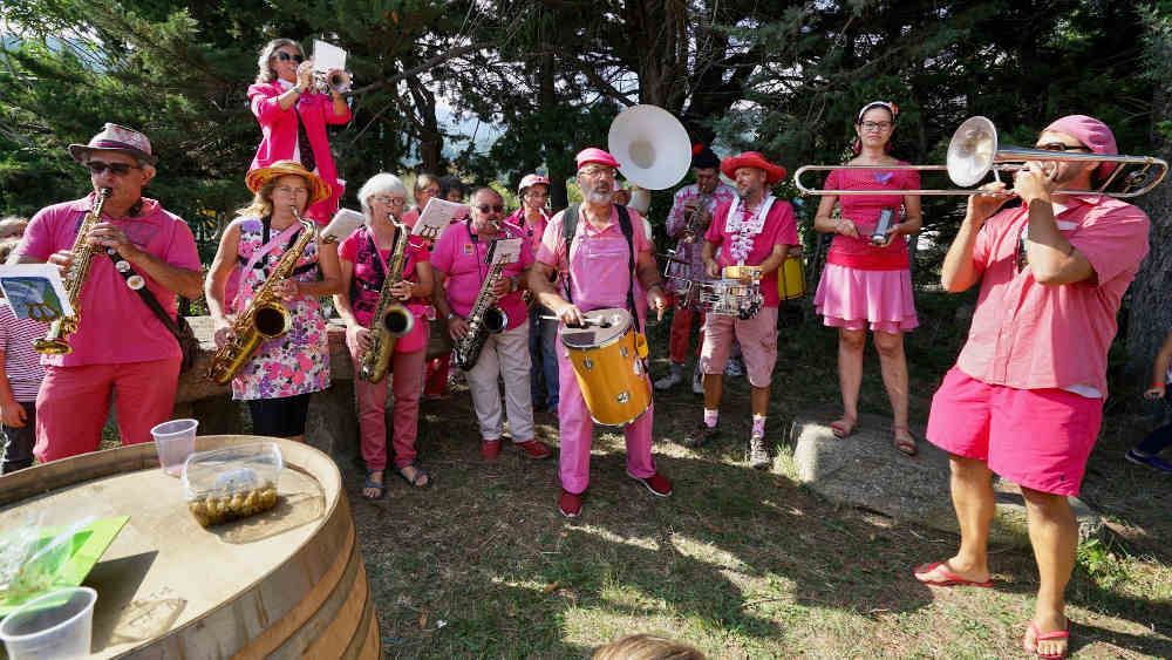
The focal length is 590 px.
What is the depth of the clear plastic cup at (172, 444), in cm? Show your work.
Opposite edges: (176, 419), (176, 477)
True size ≈ 17.0 cm
Apparent size = 477 − 419 = 58 px
Distance = focal length × true size ÷ apparent size = 590 × 17.0 ÷ 58 = 172.9 cm
